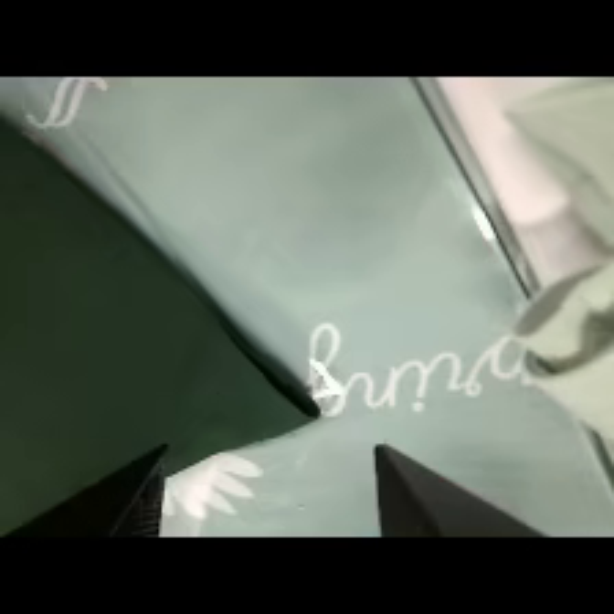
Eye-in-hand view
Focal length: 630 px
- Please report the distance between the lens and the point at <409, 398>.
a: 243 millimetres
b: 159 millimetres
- a
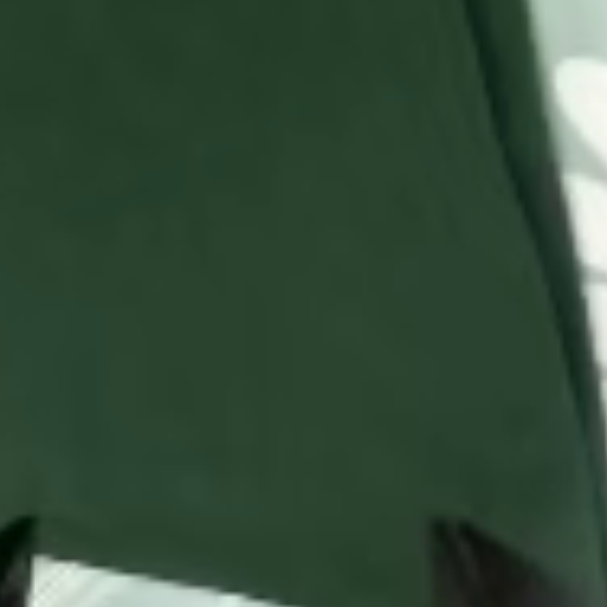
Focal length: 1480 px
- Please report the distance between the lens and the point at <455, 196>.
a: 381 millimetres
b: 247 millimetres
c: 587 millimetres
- b
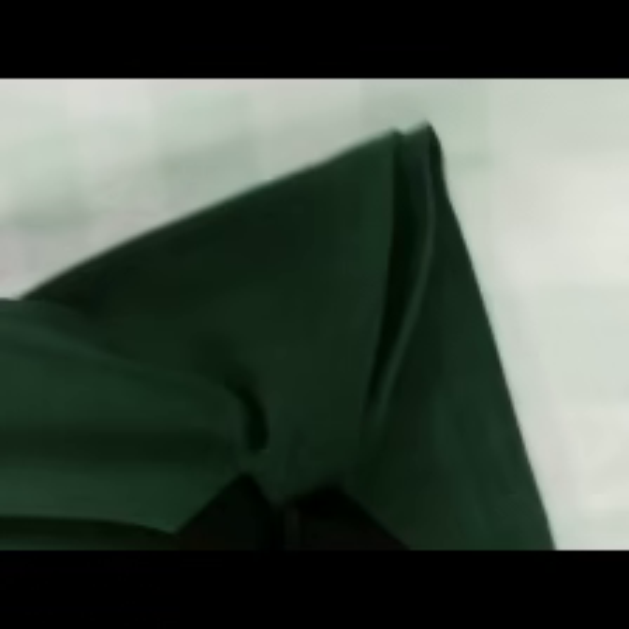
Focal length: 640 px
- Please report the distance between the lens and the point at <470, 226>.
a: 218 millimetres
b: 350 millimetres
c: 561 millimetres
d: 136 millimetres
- a
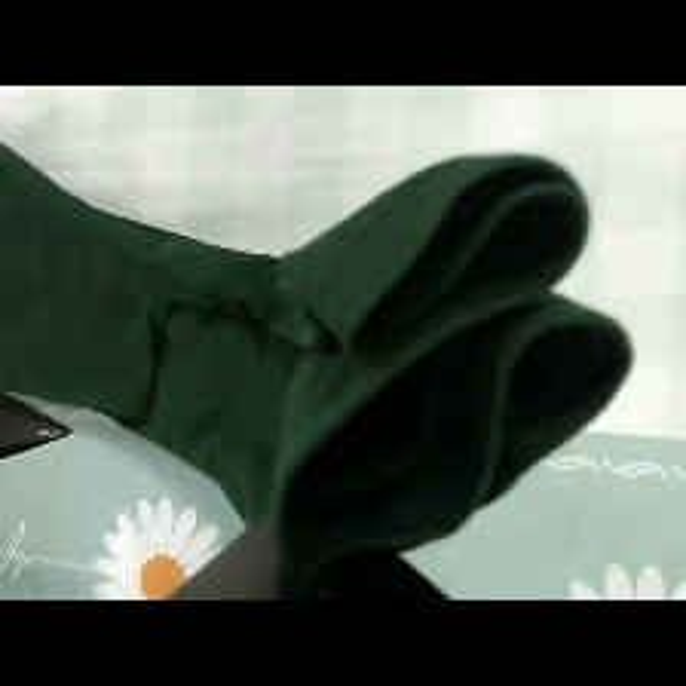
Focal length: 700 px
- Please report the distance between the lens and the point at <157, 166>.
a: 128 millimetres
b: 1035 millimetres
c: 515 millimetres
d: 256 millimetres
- c
